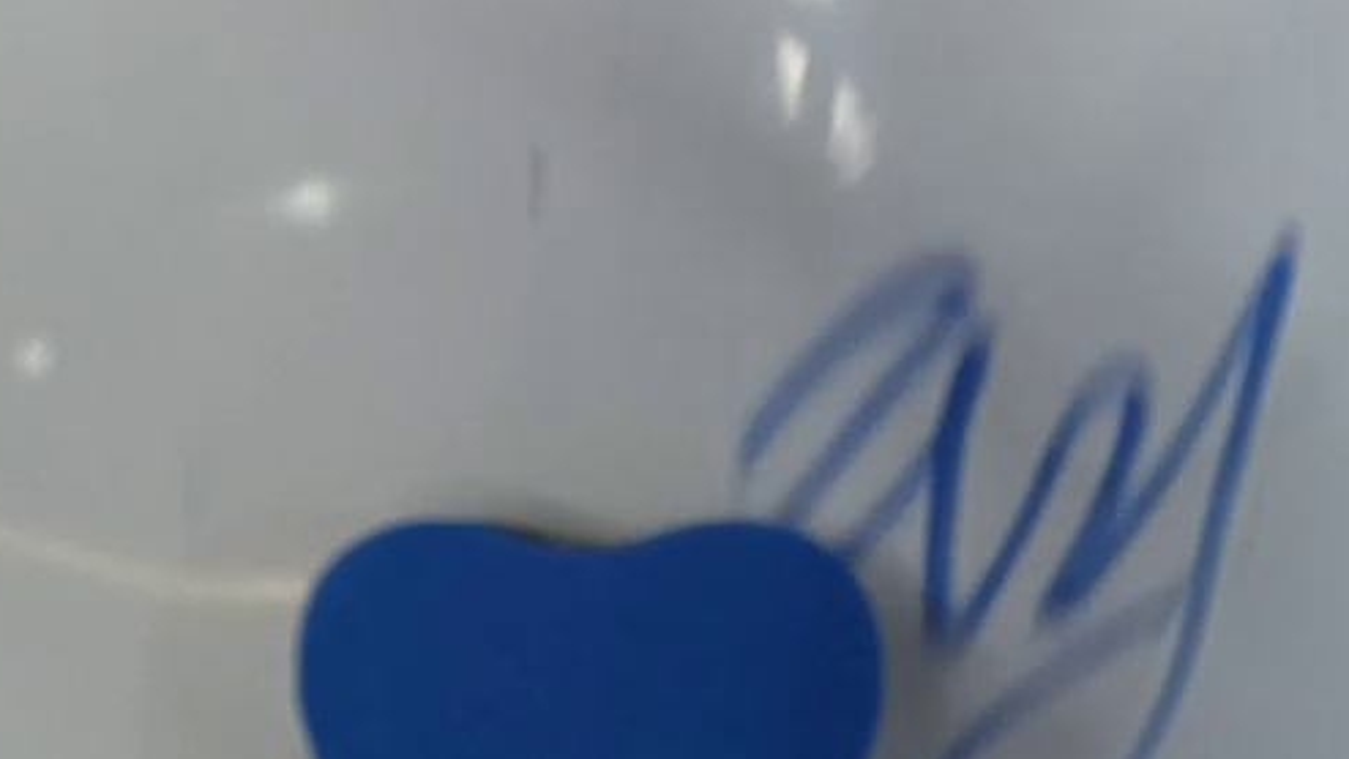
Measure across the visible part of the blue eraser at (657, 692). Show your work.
Physical span ~ 3.7 cm
Edges: (301, 692), (880, 692)
Apparent span = 880 - 301 = 579 px
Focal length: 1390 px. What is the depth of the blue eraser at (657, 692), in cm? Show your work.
Depth = focal length * physical span / apparent span = 1390 * 3.7 / 579 = 8.9 cm
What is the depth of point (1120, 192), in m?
0.096
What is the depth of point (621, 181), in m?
0.096
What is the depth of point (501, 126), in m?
0.096
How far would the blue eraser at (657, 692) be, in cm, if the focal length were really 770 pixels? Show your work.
Depth = focal length * physical span / apparent span = 770 * 3.7 / 579 = 4.9 cm
